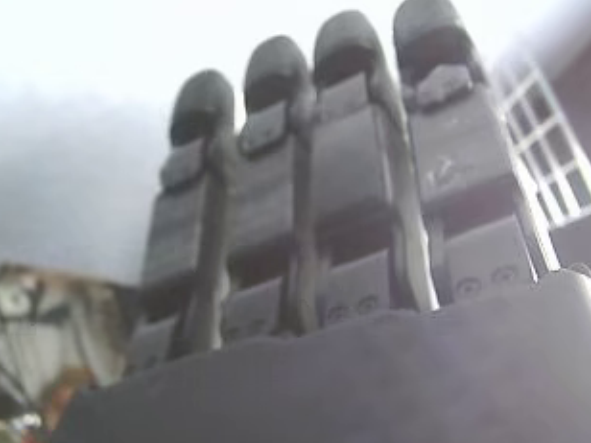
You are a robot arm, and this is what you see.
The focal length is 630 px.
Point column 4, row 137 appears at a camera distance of 34.5 centimetres.
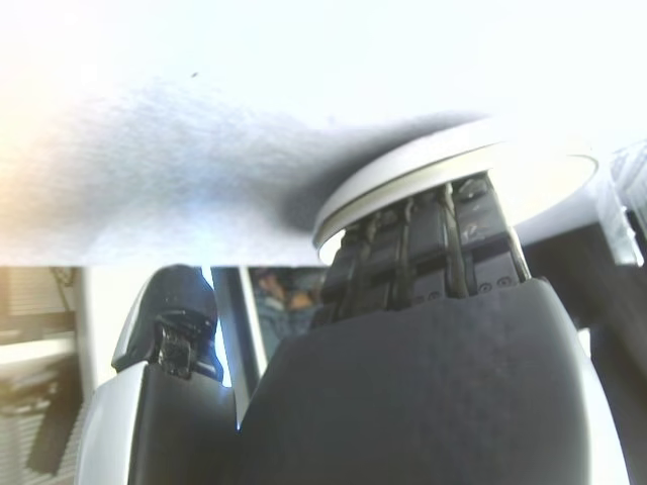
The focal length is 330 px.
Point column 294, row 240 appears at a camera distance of 31.7 centimetres.
